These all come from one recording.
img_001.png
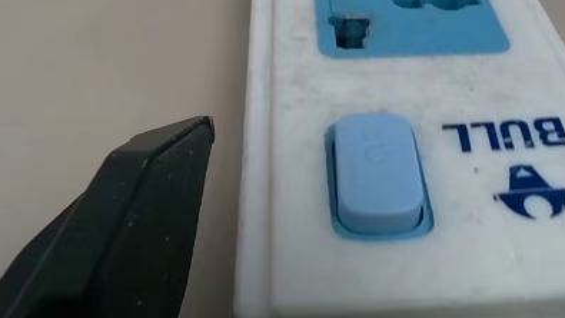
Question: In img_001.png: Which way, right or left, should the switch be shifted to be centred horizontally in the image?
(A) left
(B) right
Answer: A

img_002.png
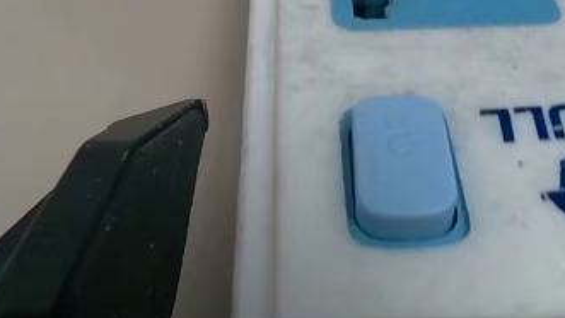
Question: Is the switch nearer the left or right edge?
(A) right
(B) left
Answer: A

